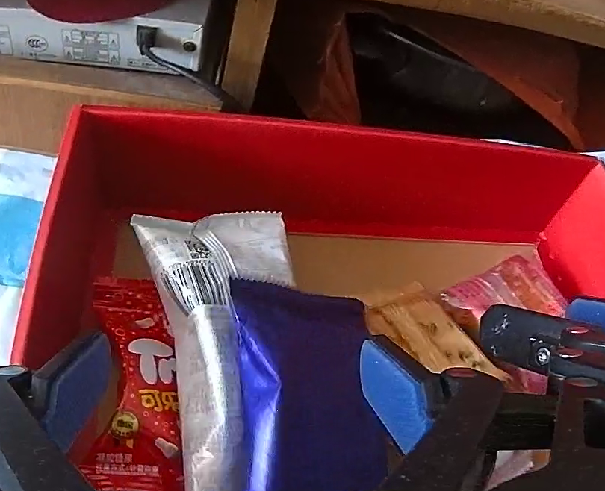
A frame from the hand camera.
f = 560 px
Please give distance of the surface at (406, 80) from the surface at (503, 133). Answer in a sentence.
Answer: Going straight from the surface at (406, 80) to the surface at (503, 133) covers 9.5 centimeters.
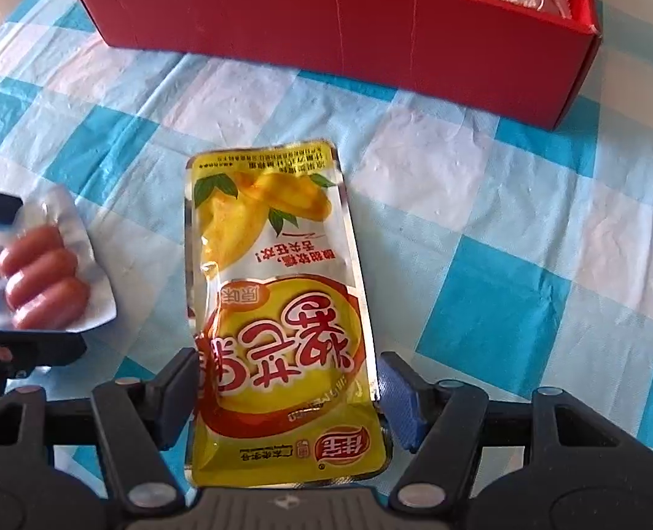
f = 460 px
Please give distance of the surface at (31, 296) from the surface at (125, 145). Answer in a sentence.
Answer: Going straight from the surface at (31, 296) to the surface at (125, 145) covers 9.7 centimeters.
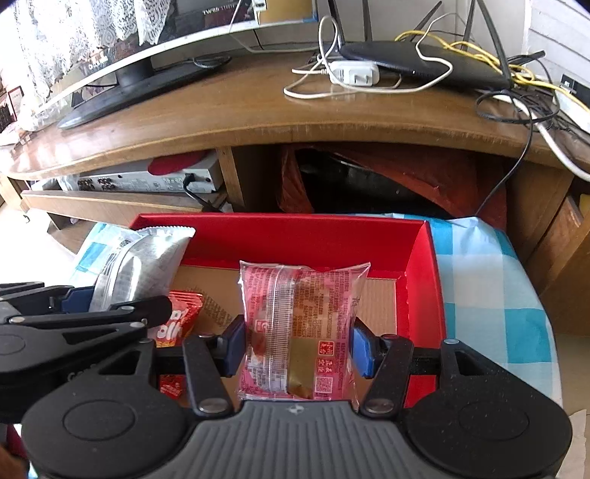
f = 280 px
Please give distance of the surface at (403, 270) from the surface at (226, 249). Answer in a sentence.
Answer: Going straight from the surface at (403, 270) to the surface at (226, 249) covers 17.3 centimeters.
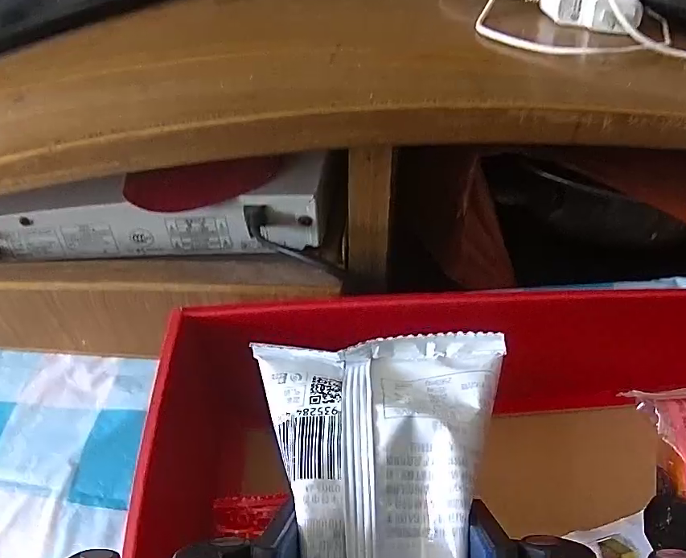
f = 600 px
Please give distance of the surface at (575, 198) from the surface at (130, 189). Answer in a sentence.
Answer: Going straight from the surface at (575, 198) to the surface at (130, 189) covers 26.9 centimeters.
